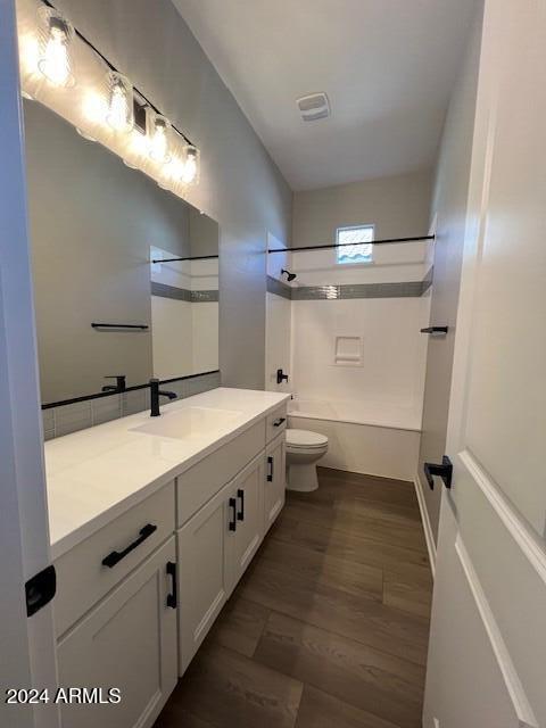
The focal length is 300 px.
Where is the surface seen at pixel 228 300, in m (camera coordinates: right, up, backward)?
(-0.31, 0.44, -2.12)

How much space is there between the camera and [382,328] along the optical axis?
3.26 m

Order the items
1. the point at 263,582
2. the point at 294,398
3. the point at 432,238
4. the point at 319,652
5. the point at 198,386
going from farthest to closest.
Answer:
the point at 294,398 → the point at 432,238 → the point at 198,386 → the point at 263,582 → the point at 319,652

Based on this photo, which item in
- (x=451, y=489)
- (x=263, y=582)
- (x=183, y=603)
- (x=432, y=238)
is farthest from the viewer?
(x=432, y=238)

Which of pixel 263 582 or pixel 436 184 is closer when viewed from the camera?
pixel 263 582

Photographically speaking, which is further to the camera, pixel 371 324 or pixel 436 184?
pixel 371 324

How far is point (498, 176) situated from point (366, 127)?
7.62 feet

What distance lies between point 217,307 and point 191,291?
8.8 inches

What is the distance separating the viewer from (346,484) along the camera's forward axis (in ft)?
8.38

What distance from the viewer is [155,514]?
86cm

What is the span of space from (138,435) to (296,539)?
126cm

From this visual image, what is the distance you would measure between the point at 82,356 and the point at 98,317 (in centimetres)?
18

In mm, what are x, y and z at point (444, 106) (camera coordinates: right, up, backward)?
(1200, 1806, -2123)

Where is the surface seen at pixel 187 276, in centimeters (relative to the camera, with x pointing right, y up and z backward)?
(-51, 51, -179)

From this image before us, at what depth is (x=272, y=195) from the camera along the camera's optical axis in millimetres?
2836

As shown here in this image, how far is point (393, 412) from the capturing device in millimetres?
3092

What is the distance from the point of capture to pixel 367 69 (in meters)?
1.83

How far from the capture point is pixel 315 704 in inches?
41.5

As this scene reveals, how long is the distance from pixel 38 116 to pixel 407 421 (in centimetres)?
303

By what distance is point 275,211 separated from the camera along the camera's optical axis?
9.65 ft

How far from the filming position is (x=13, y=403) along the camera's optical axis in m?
0.36

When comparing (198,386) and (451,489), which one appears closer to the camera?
(451,489)

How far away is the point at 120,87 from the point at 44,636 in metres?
1.70
